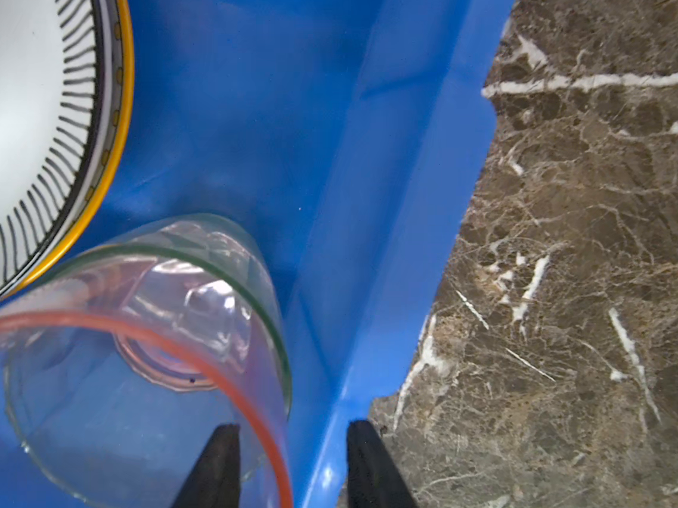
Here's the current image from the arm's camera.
For alignment with the striped-rim plate near x=0, y=78, the direction of travel is left.
The along-axis distance from the fingertips to the striped-rim plate near x=0, y=78 works out to 9.9 centimeters.
